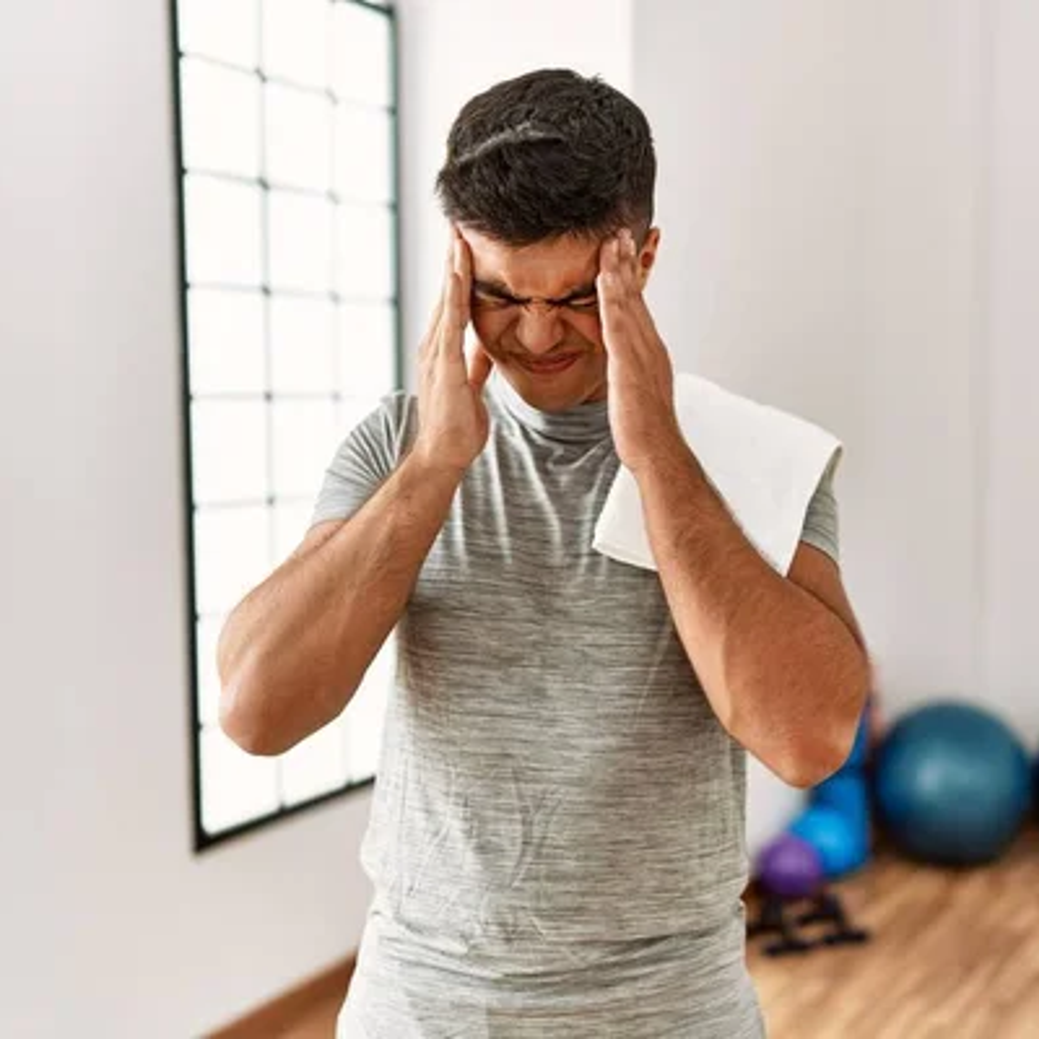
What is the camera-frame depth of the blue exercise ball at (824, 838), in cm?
420.3
